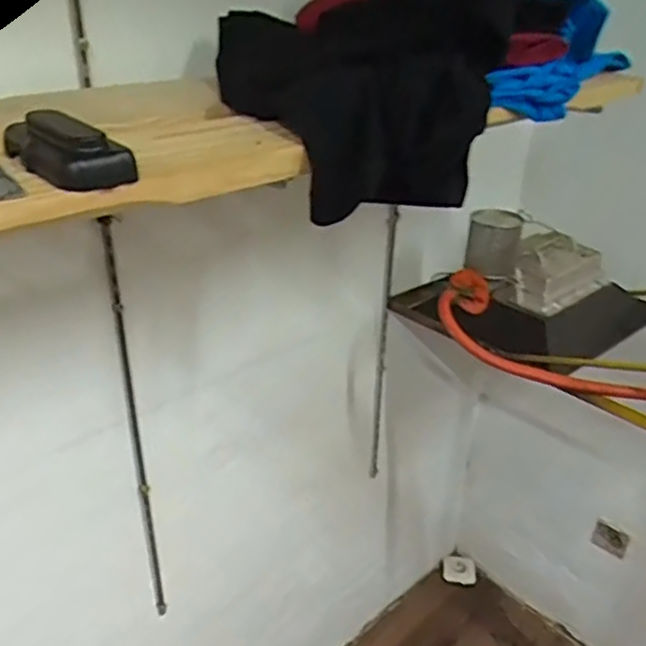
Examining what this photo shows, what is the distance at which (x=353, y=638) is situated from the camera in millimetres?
1611

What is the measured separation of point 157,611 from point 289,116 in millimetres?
874

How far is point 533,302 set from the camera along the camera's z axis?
1.077 meters

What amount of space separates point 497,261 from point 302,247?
0.316 metres

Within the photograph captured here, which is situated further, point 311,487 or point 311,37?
point 311,487

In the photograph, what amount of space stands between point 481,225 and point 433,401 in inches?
22.44

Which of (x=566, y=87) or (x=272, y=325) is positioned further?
(x=272, y=325)

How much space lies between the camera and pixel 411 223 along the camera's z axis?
3.622ft

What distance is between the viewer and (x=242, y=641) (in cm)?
122.3

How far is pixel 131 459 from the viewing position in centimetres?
94.8

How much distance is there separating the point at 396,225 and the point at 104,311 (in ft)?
1.751

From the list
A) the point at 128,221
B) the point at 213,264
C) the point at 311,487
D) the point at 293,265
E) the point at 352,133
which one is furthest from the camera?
the point at 311,487

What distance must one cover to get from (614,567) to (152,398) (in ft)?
3.724

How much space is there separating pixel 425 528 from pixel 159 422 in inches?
38.45

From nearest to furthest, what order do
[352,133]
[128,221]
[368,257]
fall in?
1. [352,133]
2. [128,221]
3. [368,257]

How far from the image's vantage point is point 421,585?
5.710 ft

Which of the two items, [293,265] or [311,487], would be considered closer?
[293,265]

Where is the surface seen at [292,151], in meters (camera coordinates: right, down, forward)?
(-0.022, -0.128, 0.496)

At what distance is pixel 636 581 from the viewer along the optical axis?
57.43 inches

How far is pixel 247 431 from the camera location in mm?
1082

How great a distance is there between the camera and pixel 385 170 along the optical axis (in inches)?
20.07

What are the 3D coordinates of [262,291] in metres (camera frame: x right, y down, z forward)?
(-0.090, -0.048, 0.998)

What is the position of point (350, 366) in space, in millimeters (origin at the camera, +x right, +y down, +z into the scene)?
(49, 78, 1207)
